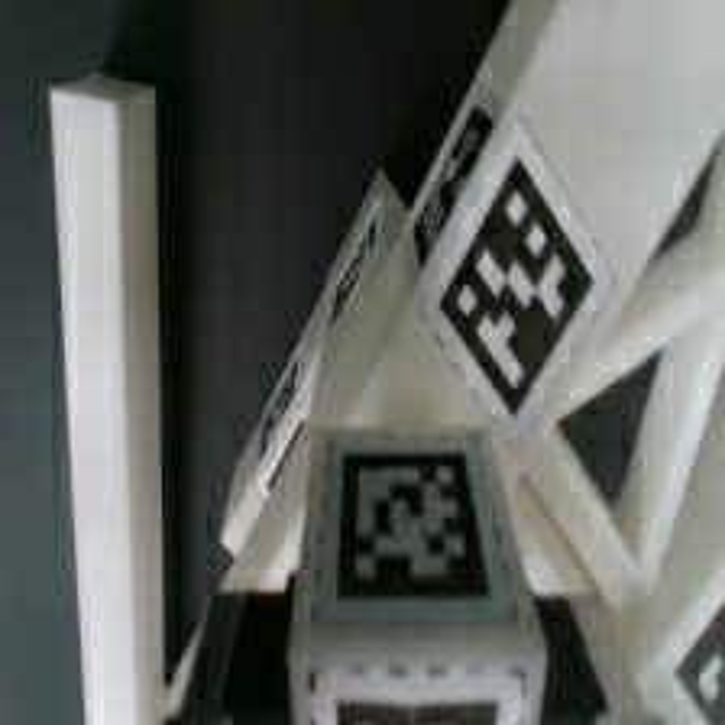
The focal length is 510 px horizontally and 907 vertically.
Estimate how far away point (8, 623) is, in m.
0.230
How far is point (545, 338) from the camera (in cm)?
10.0
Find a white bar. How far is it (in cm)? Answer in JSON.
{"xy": [105, 131], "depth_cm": 15.6}
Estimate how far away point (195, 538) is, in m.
0.221
